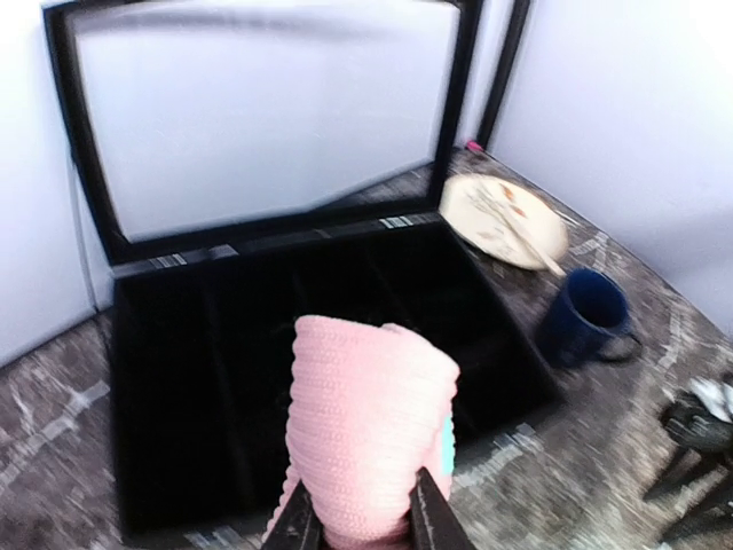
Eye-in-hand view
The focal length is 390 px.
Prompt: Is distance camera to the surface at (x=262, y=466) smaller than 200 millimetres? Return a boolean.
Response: false

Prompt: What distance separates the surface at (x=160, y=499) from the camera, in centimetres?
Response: ~23.1 centimetres

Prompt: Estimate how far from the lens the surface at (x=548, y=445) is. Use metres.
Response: ~0.331 metres

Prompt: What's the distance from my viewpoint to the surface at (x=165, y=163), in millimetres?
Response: ~324 millimetres

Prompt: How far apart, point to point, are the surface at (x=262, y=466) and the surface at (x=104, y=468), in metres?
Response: ~0.154 metres

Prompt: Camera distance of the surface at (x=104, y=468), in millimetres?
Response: ~270 millimetres

